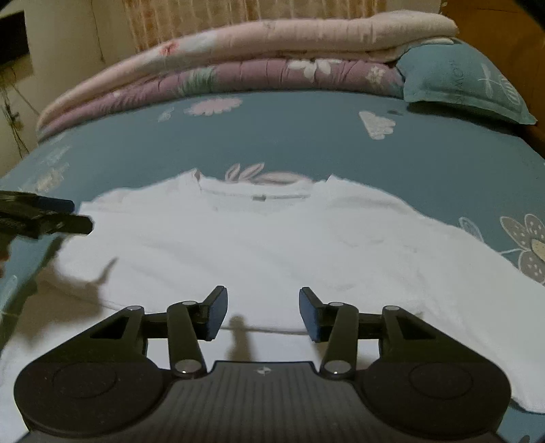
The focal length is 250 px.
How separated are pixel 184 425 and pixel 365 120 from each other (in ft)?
1.702

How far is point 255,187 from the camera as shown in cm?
29.8

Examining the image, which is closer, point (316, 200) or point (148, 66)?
point (316, 200)

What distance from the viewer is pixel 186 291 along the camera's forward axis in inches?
8.08

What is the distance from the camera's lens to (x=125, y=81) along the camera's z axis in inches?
27.53

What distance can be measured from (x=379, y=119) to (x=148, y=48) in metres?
2.444

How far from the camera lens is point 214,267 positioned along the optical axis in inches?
8.69

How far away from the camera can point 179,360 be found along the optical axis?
61 mm

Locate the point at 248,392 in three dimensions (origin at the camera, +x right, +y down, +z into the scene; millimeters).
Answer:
(-3, 35, 49)

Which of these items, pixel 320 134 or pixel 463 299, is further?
pixel 320 134

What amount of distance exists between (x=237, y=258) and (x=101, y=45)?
8.869 feet

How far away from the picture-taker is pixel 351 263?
20.5 centimetres

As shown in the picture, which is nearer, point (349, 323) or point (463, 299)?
point (349, 323)

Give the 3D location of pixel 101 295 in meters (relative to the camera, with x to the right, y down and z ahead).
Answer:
(-0.159, 0.059, 0.208)

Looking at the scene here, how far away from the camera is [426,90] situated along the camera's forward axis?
0.432 m

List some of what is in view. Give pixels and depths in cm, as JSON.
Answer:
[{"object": "teal flower-print bed sheet", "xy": [307, 147], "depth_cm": 36.3}]

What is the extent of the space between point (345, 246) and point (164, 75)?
817mm

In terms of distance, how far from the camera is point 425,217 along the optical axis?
0.234 meters
